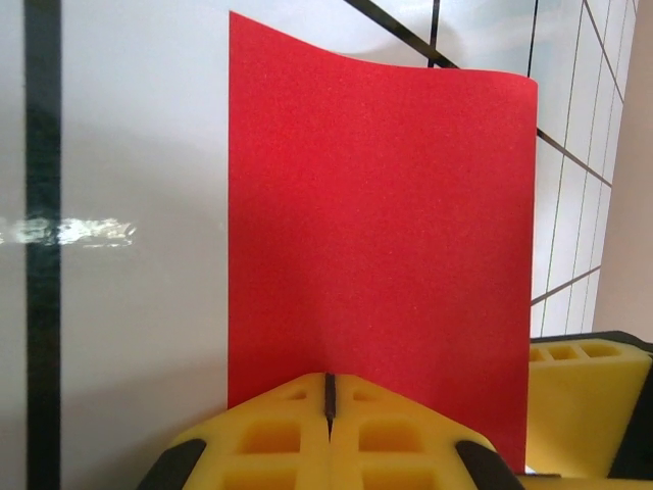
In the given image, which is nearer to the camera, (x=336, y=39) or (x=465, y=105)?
(x=336, y=39)

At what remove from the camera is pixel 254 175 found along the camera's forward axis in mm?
77

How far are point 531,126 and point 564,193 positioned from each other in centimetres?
20.6

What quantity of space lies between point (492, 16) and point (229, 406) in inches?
6.47

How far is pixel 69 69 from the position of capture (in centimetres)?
5.2

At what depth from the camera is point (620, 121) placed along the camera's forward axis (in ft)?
1.582

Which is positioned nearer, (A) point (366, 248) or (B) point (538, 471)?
(A) point (366, 248)

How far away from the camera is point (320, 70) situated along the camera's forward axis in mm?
86

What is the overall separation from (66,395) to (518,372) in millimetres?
119

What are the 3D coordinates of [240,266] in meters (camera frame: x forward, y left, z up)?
(0.077, 0.016, -0.004)

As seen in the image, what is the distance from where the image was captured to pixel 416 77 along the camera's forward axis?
104mm

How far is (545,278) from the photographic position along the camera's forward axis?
273 mm

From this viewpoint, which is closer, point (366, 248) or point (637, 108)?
point (366, 248)

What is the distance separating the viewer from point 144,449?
66mm

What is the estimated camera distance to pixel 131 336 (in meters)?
0.062

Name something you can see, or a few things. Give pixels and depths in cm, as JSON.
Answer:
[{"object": "paper", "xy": [378, 204], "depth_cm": 10.0}]

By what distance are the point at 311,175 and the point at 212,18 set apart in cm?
3.4

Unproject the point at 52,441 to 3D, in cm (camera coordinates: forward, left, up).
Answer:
(5.6, 3.8, -2.7)
